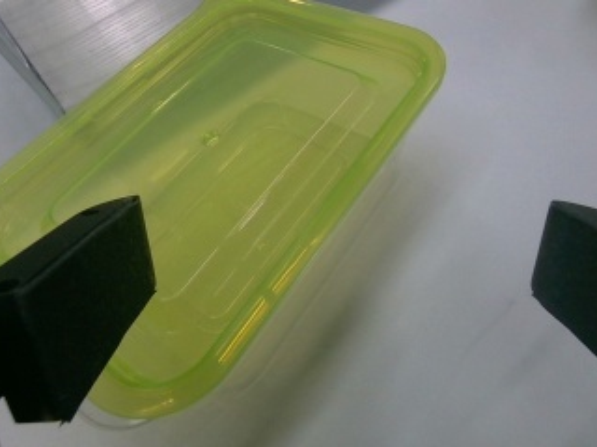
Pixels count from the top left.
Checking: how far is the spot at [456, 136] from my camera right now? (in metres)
Around 0.181 m.
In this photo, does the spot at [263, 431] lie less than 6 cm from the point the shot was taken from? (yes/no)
No.
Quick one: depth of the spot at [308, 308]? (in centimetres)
Around 15.0 cm.
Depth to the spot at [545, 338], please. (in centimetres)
Around 13.1 cm.
